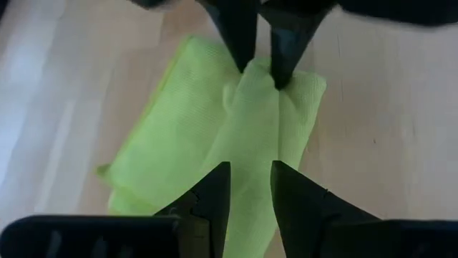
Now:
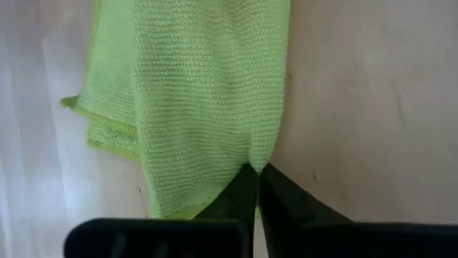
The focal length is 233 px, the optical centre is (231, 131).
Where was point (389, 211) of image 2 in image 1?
out of view
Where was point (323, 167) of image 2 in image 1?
out of view
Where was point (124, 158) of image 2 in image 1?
hidden
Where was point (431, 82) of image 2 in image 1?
out of view
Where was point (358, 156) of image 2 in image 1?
out of view
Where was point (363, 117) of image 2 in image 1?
out of view
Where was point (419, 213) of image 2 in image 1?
out of view
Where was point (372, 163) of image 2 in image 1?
out of view
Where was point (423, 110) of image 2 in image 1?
out of view
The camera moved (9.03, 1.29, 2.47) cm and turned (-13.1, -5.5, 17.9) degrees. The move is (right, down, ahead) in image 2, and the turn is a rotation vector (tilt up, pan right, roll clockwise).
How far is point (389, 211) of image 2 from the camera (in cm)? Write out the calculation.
In image 1: out of view, so can't triangulate
Estimated depth ≈ 9.2 cm
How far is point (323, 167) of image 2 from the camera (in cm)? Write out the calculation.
In image 1: out of view, so can't triangulate
Estimated depth ≈ 10.1 cm
